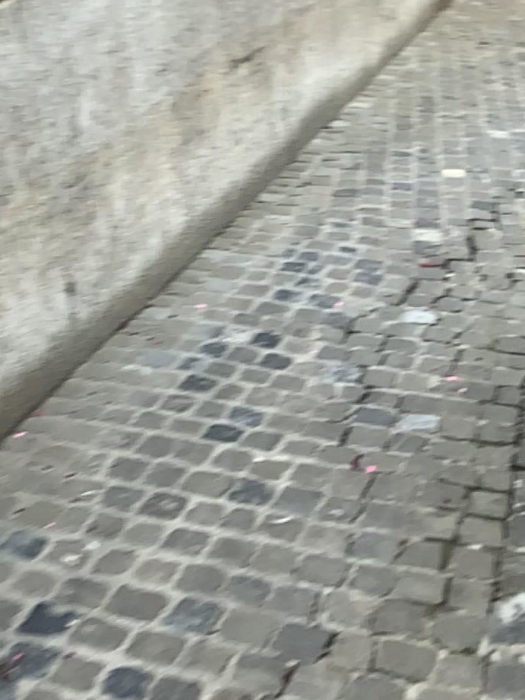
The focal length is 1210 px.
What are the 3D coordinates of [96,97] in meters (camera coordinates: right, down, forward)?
(-0.44, -0.68, 3.25)

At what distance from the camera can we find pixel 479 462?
2.86 m

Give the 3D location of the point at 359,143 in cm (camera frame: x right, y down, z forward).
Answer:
(40, -85, 491)

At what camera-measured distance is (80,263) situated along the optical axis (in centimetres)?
327

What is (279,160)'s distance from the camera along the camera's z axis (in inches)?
184

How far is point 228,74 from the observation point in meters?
4.16

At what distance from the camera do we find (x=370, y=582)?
2460 millimetres

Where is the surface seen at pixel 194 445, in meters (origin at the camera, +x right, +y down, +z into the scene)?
(-0.16, 0.23, 2.94)

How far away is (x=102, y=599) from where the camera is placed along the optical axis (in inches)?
95.2

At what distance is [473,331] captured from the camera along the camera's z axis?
350 cm

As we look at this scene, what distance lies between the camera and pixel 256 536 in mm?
2602

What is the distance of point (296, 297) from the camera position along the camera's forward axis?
146 inches
